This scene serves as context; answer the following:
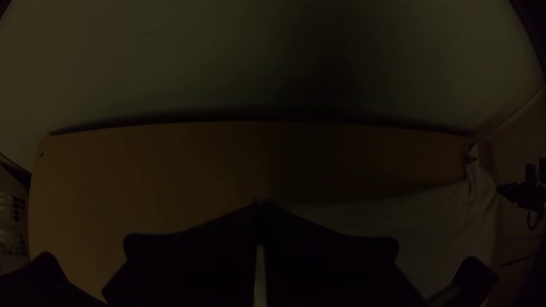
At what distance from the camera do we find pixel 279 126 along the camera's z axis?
0.21m

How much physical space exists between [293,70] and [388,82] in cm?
12.2

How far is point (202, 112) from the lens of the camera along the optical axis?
20.7 centimetres

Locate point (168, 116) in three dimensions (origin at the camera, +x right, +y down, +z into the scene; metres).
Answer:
(-0.104, -0.045, 0.203)

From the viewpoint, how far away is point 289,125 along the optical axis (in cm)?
20.9

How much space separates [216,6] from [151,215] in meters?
0.18

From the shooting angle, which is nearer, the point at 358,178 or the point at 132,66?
the point at 132,66

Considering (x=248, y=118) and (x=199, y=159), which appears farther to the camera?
(x=248, y=118)

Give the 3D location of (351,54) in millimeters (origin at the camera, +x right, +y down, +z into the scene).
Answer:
(84, -95, 152)

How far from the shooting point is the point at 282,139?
0.658 feet

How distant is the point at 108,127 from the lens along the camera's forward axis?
0.19m

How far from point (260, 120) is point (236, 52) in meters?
0.09

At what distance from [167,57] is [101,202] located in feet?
0.51

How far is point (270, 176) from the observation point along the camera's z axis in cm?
18.3

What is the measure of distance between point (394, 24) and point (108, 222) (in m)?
0.32

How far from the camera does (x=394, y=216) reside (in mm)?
180

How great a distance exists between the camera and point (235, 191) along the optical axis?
0.568ft

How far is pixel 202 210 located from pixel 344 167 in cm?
14.9

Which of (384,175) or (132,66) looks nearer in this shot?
(132,66)

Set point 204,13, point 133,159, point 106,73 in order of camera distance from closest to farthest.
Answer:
1. point 204,13
2. point 106,73
3. point 133,159

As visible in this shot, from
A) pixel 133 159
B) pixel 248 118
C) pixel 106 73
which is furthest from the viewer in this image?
pixel 248 118

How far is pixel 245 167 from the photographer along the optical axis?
0.18 meters

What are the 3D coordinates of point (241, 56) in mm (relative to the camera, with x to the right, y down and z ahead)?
(-16, -84, 151)
